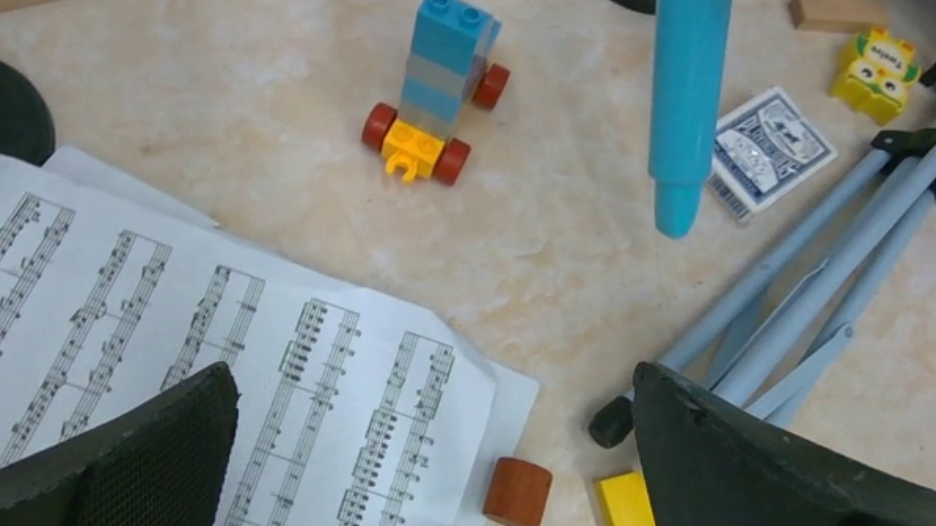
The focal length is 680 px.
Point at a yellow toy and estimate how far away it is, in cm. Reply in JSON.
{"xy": [880, 71], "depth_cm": 48.9}
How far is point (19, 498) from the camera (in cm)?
7.6
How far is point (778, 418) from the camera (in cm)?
36.5
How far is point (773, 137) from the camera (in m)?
0.45
